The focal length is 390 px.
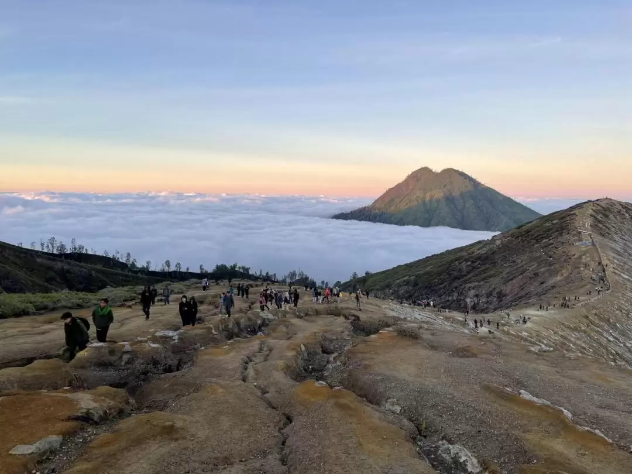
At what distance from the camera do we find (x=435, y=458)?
14.7m

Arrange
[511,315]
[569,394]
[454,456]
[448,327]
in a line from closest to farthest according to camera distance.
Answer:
[454,456]
[569,394]
[448,327]
[511,315]

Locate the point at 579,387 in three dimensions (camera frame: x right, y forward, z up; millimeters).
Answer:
(14762, 21594, -8438)

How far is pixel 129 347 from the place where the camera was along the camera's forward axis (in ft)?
76.5

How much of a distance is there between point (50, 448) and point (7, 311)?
37.0 meters

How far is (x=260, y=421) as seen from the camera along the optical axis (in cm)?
1611

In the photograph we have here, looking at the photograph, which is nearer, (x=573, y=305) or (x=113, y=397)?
(x=113, y=397)

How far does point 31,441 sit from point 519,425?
735 inches

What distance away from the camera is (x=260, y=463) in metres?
13.1

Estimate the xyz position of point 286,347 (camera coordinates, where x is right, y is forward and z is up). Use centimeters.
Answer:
(-205, 2670, -768)

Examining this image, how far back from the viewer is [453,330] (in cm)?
4038

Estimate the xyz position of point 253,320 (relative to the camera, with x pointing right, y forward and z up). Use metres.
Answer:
(-5.67, 34.78, -7.52)

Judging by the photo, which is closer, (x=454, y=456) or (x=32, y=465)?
(x=32, y=465)

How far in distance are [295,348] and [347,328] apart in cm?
927

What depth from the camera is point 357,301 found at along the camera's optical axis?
152ft

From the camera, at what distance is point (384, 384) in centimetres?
2078

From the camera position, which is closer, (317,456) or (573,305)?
(317,456)

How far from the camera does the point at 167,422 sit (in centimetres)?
1473

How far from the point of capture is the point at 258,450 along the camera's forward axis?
554 inches

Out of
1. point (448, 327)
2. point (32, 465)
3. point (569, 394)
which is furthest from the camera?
point (448, 327)

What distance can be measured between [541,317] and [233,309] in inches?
1814

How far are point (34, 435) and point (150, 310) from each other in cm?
2670

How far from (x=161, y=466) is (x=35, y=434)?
4.79 meters
